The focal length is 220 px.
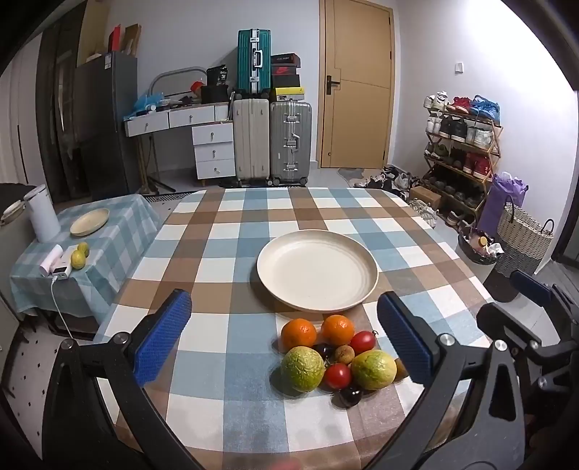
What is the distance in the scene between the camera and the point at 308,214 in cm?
58.5

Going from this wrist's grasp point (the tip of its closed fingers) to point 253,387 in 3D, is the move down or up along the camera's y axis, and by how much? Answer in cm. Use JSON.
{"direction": "down", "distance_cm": 15.7}

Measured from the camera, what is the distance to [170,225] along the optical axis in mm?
522

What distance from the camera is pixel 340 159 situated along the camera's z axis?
2.924 metres

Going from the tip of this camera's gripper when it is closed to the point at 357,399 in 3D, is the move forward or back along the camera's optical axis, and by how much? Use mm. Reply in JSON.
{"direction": "forward", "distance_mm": 50}

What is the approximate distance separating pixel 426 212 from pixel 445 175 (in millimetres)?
604

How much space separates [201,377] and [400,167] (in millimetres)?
3304

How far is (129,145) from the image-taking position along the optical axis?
178.0cm

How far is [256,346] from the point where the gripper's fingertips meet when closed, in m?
0.189

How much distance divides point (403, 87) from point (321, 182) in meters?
1.938

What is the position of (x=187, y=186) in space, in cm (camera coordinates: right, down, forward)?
(-99.3, -41.8, 214.3)

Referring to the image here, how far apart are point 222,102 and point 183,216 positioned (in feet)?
5.384

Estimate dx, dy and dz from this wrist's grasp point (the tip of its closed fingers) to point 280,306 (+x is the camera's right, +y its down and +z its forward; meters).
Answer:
(-0.004, 0.089, 0.199)

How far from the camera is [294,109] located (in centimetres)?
181.9

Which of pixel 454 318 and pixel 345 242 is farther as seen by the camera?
pixel 345 242

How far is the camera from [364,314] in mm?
310

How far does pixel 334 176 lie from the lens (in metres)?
2.632

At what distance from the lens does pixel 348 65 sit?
2.211 meters

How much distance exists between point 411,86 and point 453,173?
152.8 cm

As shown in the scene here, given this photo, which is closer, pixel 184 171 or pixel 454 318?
pixel 454 318

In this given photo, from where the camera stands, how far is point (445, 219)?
158.6 centimetres

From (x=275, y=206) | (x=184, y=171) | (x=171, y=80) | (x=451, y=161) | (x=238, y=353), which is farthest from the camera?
(x=184, y=171)

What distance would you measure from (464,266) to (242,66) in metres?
2.110

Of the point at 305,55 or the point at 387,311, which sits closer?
the point at 387,311

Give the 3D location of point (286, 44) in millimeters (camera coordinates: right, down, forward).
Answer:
(33, -2151, 1976)

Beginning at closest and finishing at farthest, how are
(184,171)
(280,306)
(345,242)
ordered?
1. (280,306)
2. (345,242)
3. (184,171)

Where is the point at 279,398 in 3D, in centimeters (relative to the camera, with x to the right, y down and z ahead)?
(-0.4, 20.0, 20.2)
